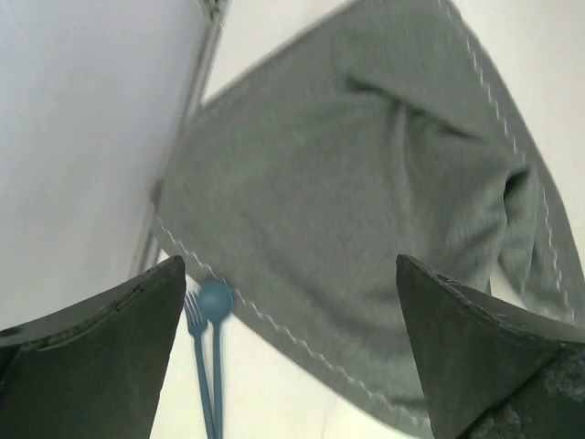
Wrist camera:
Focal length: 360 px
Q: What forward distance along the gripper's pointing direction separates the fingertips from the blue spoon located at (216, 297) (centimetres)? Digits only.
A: 9.8
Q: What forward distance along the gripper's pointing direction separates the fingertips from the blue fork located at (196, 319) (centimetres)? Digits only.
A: 8.7
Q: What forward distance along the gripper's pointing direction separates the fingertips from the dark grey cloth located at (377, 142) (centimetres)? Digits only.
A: 24.9
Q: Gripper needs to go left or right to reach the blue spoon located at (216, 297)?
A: left
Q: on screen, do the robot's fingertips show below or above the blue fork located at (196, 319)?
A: above
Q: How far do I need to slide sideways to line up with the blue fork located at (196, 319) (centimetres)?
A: 10.7 left
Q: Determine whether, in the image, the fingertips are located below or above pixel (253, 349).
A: above
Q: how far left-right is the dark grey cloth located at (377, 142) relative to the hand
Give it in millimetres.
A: 98 right
